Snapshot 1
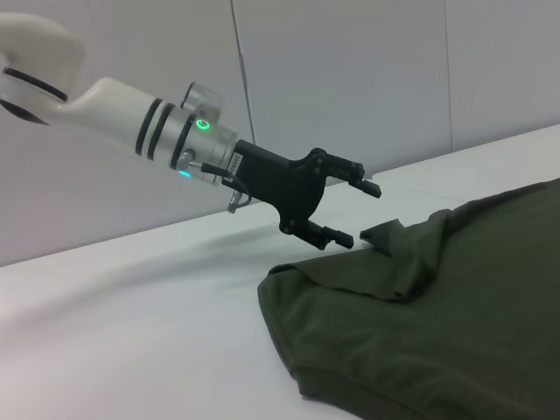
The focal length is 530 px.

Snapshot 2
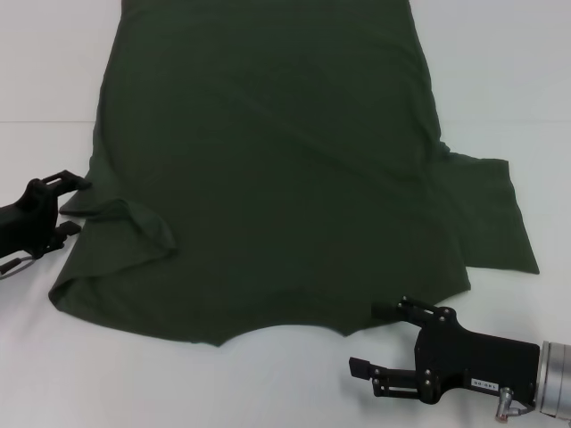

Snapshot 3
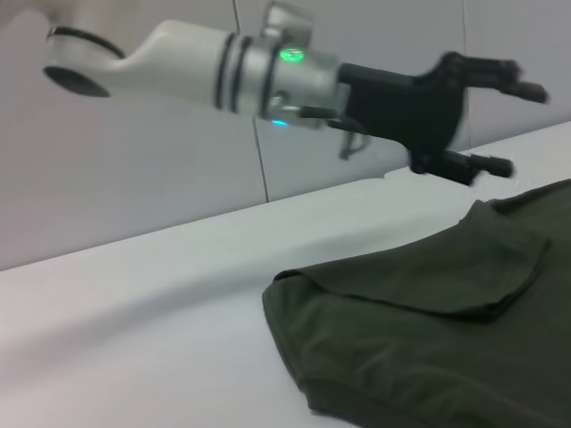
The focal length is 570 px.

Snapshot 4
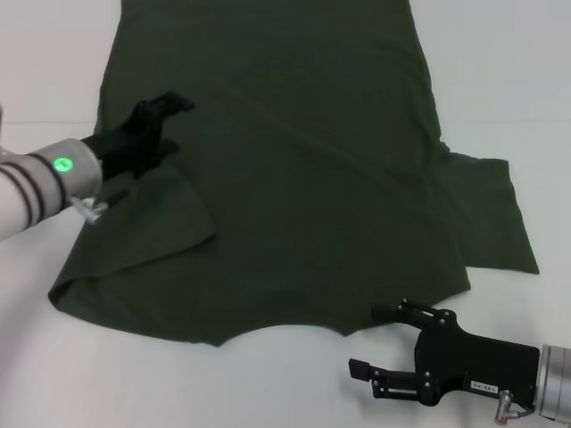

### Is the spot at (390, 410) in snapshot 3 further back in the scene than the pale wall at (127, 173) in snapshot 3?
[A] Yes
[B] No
[B]

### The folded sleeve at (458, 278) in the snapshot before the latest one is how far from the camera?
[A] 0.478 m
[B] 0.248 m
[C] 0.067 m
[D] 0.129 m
[A]

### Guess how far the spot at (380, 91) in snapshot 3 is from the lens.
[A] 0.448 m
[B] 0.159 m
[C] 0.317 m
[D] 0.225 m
[A]

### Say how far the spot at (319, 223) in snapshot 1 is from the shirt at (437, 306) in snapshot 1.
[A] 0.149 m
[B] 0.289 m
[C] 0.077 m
[B]

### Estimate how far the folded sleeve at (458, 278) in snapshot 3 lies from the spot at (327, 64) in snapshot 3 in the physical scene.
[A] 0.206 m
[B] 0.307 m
[A]

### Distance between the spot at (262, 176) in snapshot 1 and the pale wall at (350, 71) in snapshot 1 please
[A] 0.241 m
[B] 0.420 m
[B]

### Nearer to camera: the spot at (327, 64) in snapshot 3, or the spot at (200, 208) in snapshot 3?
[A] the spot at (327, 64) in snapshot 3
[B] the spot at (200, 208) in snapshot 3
[A]

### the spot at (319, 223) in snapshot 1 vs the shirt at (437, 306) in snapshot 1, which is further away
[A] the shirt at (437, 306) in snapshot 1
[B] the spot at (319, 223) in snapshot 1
[B]

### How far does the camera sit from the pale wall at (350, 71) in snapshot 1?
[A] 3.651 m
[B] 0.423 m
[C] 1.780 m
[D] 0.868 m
[D]

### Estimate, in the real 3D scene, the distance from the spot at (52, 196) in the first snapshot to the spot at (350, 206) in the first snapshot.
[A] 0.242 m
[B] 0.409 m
[B]

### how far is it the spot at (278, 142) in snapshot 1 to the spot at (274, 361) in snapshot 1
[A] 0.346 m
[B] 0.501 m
[B]

